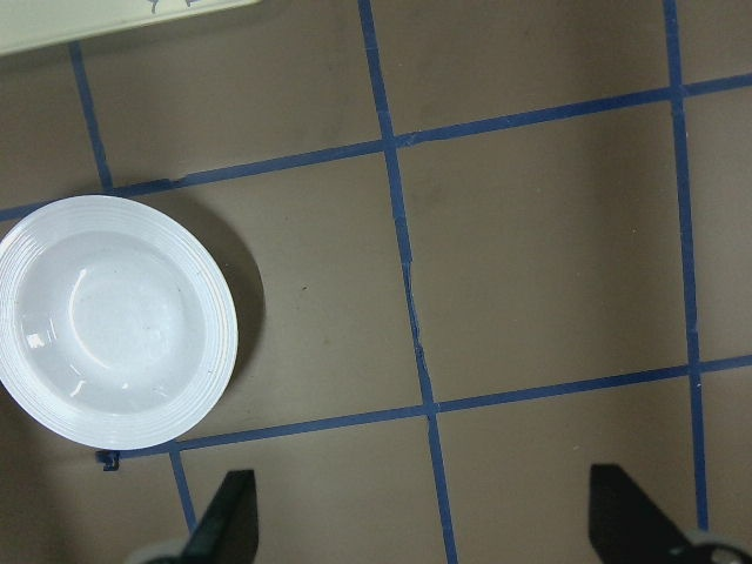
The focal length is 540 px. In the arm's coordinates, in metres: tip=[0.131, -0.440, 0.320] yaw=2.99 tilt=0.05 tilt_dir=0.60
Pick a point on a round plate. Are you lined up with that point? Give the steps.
Round plate: pixel (119, 323)
Where the gripper would land: (406, 301)
Offset right in the image ≈ -0.255 m
Offset up in the image ≈ -0.017 m
Image right, in the arm's axes = (cos(yaw), sin(yaw)) = (cos(2.99), sin(2.99)) = (-0.989, 0.151)
Image up, in the arm's axes = (-sin(yaw), cos(yaw)) = (-0.151, -0.989)
Move = offset right * image right + offset up * image up = -0.255 * (-0.989, 0.151) + (-0.017) * (-0.151, -0.989) = (0.255, -0.022) m
New position = tip + move = (0.131, -0.440) + (0.255, -0.022) = (0.386, -0.462) m
Distance to move = sqrt(0.255^2 + (-0.022)^2) = 0.256 m
Lined up (within 0.02 m)? 0.256 >= 0.02, so no
